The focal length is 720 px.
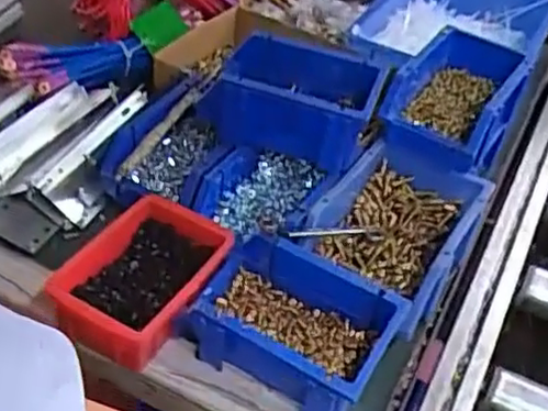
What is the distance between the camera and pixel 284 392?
569 millimetres

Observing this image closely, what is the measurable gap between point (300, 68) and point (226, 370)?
300 millimetres

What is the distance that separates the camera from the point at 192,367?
22.85 inches

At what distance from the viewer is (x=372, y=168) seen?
0.70 m

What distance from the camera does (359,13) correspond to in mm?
941

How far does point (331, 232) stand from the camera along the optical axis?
626 mm

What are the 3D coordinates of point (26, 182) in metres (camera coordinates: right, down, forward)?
(-0.221, -0.020, 0.631)

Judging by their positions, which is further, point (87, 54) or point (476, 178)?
point (87, 54)

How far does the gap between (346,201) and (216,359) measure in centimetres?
19.8

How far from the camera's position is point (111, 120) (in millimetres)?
757

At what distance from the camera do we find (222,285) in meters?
0.61

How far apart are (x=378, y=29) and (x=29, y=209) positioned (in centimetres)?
51.6

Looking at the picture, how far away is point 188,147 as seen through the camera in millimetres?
749

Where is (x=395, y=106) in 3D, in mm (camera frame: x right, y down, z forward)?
(120, -98, 714)

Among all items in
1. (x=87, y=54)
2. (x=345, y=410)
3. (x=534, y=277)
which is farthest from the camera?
(x=87, y=54)

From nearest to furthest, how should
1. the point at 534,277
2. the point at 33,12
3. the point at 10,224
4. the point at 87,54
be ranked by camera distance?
the point at 10,224 → the point at 534,277 → the point at 87,54 → the point at 33,12

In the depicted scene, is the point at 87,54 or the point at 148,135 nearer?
the point at 148,135

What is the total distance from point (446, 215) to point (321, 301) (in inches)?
6.59

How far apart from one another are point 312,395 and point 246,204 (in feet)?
0.66

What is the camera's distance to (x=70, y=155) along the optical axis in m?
0.69

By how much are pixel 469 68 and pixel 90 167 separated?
16.08 inches

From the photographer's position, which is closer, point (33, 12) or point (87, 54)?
point (87, 54)

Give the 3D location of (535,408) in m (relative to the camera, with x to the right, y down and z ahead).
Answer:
(0.232, 0.180, 0.642)
